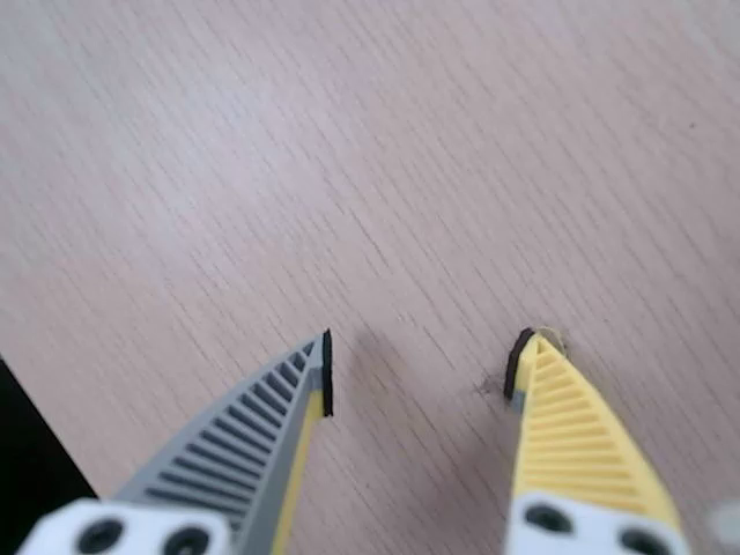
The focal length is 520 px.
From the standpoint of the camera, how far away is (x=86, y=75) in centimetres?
12.8

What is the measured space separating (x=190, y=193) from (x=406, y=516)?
9.6 cm

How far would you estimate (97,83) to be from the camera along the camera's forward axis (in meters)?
0.13

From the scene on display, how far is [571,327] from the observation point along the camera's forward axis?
0.12 meters

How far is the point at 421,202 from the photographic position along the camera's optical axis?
0.12m

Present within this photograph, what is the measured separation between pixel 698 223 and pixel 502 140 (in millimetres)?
45

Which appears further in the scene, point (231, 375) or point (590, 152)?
point (231, 375)

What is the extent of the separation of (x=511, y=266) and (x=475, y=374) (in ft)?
0.09

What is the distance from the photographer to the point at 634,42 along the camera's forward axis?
10.9 centimetres

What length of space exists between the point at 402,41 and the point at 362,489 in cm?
10.7

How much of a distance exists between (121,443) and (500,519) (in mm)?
100

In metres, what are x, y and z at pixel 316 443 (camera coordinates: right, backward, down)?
(-0.010, -0.133, 0.044)

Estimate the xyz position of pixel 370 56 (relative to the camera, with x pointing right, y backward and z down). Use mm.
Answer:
(3, -117, -48)

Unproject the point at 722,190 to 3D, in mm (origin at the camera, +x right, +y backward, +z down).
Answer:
(76, -110, -17)

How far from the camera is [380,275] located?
124 mm

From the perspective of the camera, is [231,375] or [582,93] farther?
[231,375]

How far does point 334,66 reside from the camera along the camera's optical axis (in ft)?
0.39

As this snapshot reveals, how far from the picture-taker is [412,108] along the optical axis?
11.7 centimetres

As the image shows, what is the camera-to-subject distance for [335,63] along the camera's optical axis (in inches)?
4.67

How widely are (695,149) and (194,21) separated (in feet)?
0.37
